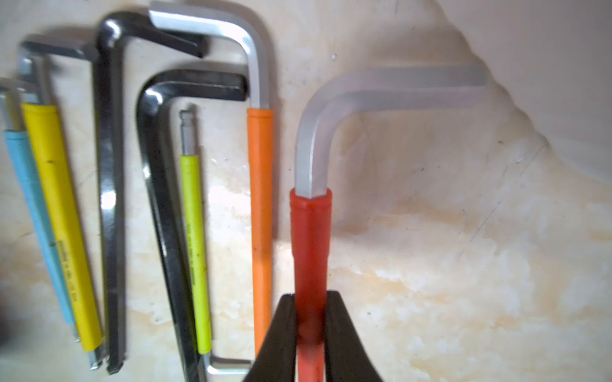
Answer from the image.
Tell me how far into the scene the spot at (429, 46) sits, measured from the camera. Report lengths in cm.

9.3 centimetres

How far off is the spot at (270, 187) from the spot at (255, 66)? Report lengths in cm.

5.0 centimetres

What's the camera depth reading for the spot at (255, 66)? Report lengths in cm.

8.9 centimetres

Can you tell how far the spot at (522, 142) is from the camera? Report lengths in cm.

10.8 centimetres

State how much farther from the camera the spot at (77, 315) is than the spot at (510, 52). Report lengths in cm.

3.5 centimetres

